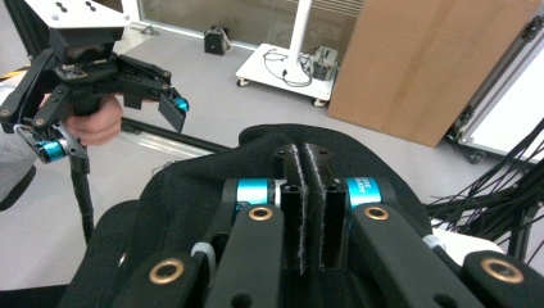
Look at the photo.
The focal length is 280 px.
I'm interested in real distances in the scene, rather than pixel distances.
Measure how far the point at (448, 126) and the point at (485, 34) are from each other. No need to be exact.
0.53 metres
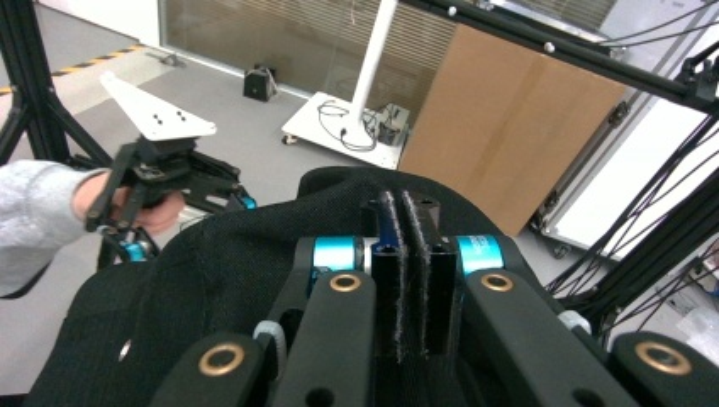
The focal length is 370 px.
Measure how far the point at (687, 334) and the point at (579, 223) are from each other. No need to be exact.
0.75 metres
